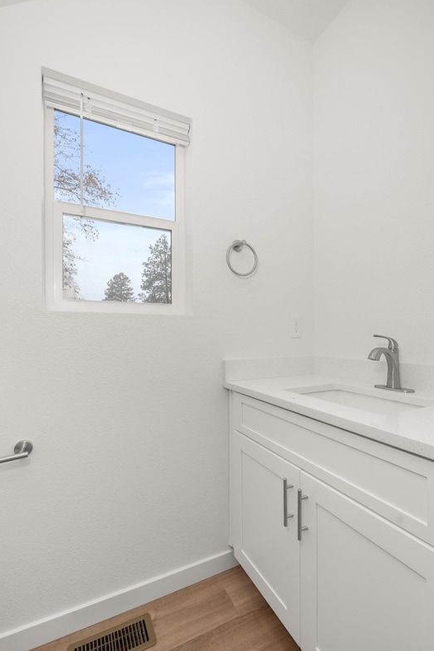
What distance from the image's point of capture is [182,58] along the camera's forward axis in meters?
1.55

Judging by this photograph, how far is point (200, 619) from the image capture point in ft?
4.17

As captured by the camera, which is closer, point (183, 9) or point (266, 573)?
point (266, 573)

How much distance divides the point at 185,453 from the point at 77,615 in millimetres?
725

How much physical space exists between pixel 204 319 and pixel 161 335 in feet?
0.71

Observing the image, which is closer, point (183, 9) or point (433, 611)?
point (433, 611)

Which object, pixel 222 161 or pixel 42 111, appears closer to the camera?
pixel 42 111

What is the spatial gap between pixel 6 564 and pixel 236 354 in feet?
3.93

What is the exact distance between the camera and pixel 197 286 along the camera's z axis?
5.00 feet

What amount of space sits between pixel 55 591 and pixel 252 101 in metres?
2.34

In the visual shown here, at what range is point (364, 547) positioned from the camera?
0.77 meters

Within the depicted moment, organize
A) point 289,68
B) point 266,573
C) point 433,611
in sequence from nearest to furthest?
1. point 433,611
2. point 266,573
3. point 289,68

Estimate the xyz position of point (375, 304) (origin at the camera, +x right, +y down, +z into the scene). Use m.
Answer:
(0.73, -0.09, 1.48)

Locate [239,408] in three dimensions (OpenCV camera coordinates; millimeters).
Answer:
(106, 385, 1471)

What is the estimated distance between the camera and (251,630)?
1.21 m

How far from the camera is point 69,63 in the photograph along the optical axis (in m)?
1.34

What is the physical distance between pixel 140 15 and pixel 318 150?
1013 millimetres

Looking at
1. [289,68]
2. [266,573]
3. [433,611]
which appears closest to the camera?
[433,611]

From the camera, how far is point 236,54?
1.67 m

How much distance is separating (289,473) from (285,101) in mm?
1837

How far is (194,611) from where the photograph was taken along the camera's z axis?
1.31 meters

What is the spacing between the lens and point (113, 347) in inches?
53.5

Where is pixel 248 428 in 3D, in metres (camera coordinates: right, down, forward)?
(0.14, 0.45, 1.39)
